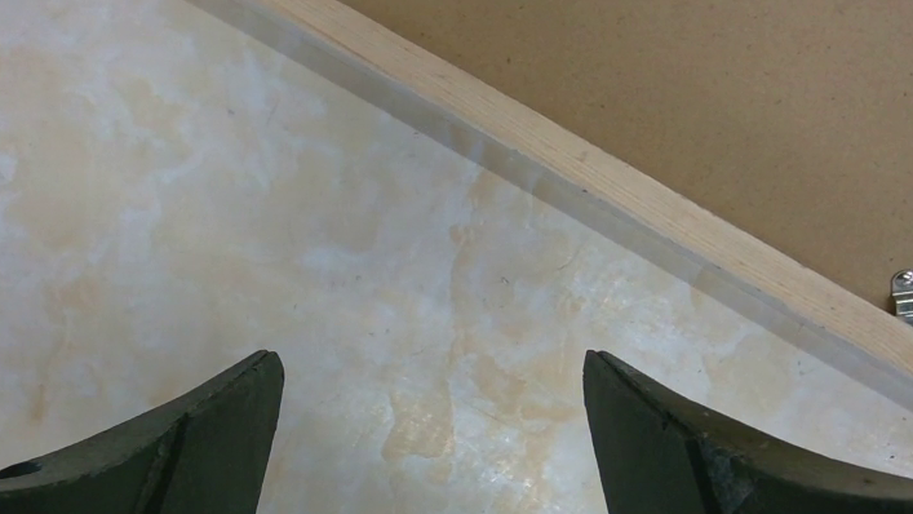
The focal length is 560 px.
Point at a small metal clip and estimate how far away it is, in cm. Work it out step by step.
Pixel: (907, 297)
Edges: (907, 270), (907, 322)
Size in pixels = 322 - 270 = 52 px
Real size ≈ 1.8 cm
Distance = focal length * real size / size in pixels = 560 * 1.8 / 52 = 19.4 cm
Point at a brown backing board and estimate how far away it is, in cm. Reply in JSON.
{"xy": [774, 93], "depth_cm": 19.0}
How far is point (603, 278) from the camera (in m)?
0.213
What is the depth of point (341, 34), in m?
0.204
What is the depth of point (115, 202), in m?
0.225
